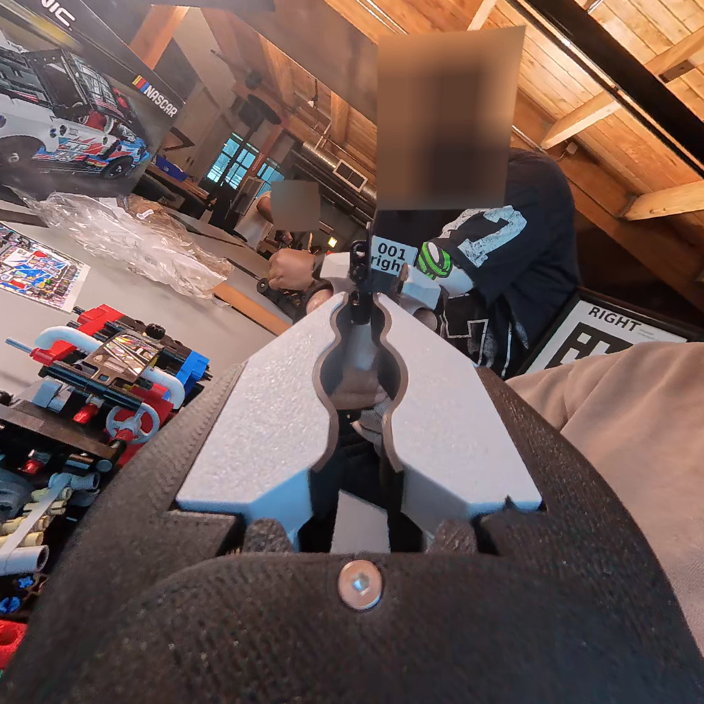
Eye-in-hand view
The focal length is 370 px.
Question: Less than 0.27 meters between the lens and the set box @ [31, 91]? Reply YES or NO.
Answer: NO

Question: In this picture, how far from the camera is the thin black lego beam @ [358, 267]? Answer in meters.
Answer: 0.153

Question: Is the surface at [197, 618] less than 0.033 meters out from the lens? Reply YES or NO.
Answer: NO

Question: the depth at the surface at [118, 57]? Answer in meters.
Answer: 0.485

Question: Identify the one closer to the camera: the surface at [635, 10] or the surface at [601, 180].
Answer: surface at [635, 10]

